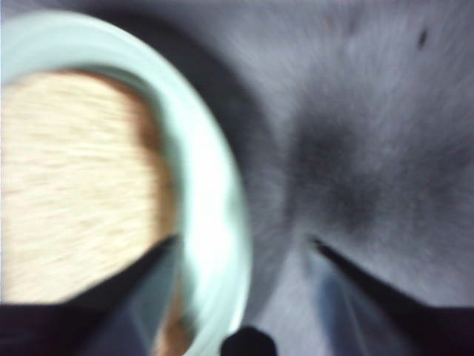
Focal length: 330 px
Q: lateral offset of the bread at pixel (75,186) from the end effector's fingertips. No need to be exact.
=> 9 centimetres to the left
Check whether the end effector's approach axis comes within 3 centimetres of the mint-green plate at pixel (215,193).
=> yes
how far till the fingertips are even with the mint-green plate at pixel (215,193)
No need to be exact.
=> 3 centimetres
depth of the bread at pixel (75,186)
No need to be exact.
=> 17 centimetres
